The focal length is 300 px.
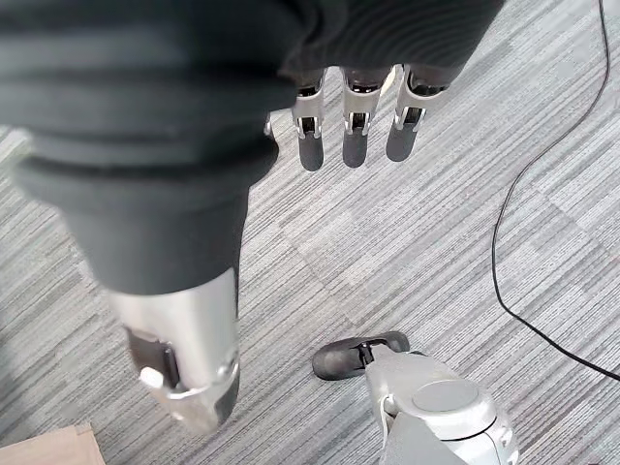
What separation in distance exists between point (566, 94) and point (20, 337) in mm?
1244

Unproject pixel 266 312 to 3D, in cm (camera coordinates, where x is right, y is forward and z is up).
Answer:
(-5.7, 60.7, -12.9)

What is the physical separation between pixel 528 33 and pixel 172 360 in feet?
2.938

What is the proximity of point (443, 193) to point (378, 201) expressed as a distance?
0.123 m

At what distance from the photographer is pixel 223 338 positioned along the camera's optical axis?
77 mm

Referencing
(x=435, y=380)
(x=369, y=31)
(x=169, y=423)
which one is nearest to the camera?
(x=369, y=31)

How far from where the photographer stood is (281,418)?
1.828 feet

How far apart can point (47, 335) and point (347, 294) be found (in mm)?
646

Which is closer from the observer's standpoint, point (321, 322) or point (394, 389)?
point (394, 389)

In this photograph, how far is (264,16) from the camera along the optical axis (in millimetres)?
49

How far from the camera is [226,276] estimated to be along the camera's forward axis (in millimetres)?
72

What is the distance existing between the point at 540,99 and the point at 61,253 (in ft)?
3.517

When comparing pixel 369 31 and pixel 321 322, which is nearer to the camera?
pixel 369 31

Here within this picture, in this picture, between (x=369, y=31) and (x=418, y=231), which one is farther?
(x=418, y=231)

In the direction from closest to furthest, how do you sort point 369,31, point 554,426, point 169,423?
point 369,31
point 554,426
point 169,423

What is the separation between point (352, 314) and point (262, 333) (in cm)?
17.9

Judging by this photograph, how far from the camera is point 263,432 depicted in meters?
0.557

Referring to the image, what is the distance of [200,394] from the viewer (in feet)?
0.262

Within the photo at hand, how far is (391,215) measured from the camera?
60.7 centimetres

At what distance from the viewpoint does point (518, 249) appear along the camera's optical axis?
55.9 cm

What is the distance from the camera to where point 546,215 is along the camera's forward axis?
563 mm

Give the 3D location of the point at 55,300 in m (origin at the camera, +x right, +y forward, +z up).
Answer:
(-0.530, 0.680, -0.118)

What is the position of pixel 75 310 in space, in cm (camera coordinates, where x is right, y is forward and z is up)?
(-47.7, 66.6, -13.6)
